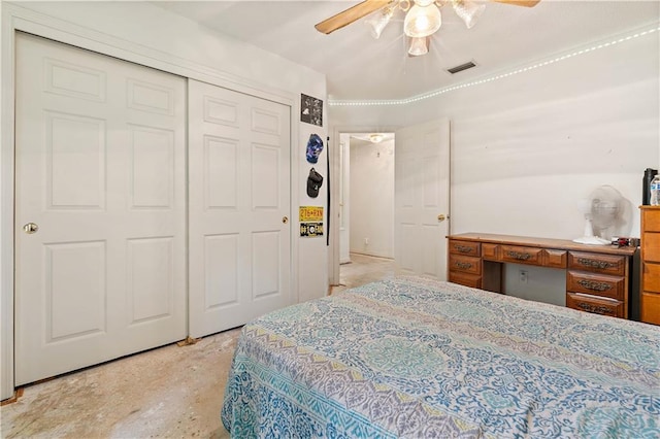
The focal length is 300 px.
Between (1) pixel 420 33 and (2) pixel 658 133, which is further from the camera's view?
(2) pixel 658 133

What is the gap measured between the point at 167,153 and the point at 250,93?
88cm

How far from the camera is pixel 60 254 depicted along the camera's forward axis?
1843 mm

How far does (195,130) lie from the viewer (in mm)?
2348

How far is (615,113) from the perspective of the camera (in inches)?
98.4

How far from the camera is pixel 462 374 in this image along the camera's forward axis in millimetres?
811

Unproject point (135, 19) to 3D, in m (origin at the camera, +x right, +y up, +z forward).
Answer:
(-1.32, 1.36, 2.07)

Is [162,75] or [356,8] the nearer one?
[356,8]

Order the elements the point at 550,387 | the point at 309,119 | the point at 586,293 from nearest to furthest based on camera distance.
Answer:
the point at 550,387 < the point at 586,293 < the point at 309,119

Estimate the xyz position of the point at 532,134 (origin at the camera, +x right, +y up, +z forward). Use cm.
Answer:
(195, 82, 293)

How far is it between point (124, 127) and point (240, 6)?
3.83 ft

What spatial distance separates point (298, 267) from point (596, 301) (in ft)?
7.85

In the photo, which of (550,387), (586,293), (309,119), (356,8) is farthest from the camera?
(309,119)

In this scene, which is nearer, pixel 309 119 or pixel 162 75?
pixel 162 75

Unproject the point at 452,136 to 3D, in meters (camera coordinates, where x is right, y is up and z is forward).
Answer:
(1.42, 0.96, 3.54)

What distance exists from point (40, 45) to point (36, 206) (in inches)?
37.0

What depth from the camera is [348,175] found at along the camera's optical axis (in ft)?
19.2

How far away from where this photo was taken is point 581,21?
2.29 m

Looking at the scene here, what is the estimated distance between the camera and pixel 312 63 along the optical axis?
2.98 meters

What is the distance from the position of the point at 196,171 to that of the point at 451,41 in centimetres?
235

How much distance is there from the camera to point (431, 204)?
3.53 meters

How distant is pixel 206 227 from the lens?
2.43m

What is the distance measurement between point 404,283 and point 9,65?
2460mm
